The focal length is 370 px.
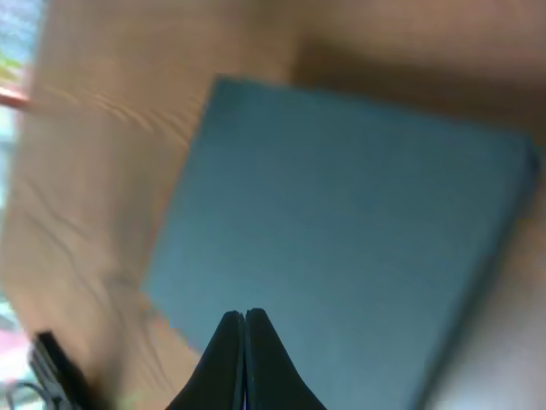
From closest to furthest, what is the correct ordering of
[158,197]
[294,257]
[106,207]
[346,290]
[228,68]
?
[346,290] < [294,257] < [228,68] < [158,197] < [106,207]

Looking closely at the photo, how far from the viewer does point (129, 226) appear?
0.478 metres

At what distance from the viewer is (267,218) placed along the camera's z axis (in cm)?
22.9

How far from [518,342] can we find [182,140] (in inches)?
13.80

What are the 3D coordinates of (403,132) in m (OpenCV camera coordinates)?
(0.064, -0.036, 0.188)

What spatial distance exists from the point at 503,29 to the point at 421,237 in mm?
159

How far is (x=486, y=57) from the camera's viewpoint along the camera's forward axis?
24.5 cm

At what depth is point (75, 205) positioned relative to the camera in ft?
1.895

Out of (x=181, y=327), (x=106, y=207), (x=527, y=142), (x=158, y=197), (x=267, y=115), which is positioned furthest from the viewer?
(x=106, y=207)

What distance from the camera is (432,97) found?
263 mm

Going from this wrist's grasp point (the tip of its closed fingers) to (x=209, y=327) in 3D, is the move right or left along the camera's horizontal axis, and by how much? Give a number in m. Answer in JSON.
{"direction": "left", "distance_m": 0.034}

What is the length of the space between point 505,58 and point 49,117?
72.9cm

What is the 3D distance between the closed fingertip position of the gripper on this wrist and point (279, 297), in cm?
12.6

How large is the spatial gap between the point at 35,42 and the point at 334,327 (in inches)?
35.33

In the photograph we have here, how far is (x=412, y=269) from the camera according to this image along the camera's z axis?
0.176 m

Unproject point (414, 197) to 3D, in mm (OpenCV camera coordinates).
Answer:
(66, -3, 179)

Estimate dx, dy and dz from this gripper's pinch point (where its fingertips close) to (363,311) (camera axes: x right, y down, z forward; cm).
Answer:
(5.3, 1.8, 9.3)

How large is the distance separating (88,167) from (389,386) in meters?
0.538

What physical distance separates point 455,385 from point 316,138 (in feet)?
0.585

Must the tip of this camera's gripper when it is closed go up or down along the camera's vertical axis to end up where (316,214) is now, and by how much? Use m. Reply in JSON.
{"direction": "up", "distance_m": 0.029}

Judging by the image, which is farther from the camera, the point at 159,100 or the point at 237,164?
the point at 159,100

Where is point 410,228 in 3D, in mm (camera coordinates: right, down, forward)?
(63, 11, 179)

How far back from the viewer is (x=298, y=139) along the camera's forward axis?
0.731ft

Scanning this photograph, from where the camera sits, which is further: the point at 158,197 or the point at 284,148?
the point at 158,197

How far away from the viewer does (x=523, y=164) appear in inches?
6.27

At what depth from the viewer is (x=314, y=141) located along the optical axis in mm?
216

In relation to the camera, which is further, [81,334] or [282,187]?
[81,334]
